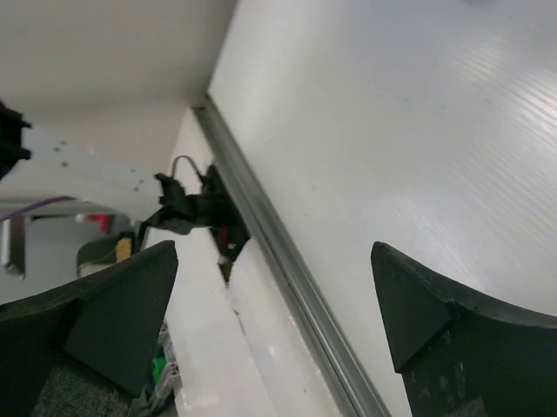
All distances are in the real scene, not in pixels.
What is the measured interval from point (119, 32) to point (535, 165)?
671mm

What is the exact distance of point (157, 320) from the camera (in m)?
0.128

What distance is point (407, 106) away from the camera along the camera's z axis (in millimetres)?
335

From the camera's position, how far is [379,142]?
36.4 centimetres

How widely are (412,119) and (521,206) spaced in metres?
0.126

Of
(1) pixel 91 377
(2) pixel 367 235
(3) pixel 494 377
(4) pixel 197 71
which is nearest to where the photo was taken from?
(3) pixel 494 377

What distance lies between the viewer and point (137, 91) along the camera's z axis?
70.5cm

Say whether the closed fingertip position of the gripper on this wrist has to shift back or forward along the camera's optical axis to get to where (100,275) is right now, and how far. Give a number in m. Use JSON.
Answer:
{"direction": "back", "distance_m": 0.048}

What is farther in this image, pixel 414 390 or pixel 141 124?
pixel 141 124

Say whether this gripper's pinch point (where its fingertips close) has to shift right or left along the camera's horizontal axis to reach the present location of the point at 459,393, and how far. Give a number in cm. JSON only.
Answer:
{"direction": "right", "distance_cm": 4.4}

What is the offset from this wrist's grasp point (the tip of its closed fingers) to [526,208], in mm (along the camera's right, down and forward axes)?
(186, -18, 104)

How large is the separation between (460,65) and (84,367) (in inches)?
13.13

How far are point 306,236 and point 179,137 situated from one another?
50.8 centimetres

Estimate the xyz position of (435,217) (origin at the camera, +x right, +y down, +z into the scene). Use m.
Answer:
(0.137, 0.011, 0.312)

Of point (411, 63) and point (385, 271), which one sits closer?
point (385, 271)

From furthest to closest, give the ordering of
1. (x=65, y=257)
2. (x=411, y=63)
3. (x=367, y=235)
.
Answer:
(x=65, y=257) → (x=367, y=235) → (x=411, y=63)

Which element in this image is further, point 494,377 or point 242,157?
point 242,157

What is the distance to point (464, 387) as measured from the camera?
72mm

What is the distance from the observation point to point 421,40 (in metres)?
0.324

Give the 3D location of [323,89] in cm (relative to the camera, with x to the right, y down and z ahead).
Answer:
(4.7, -14.9, 43.4)

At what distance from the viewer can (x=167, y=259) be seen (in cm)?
13.8

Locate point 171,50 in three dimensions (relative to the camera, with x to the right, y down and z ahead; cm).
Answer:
(-22.9, -30.8, 67.2)

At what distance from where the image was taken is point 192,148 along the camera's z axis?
75.8 cm

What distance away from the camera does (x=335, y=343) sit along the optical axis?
1.367 ft

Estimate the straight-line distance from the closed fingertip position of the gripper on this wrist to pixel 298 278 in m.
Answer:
0.337

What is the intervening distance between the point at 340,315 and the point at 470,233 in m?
0.186

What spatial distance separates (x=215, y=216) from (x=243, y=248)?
0.080 m
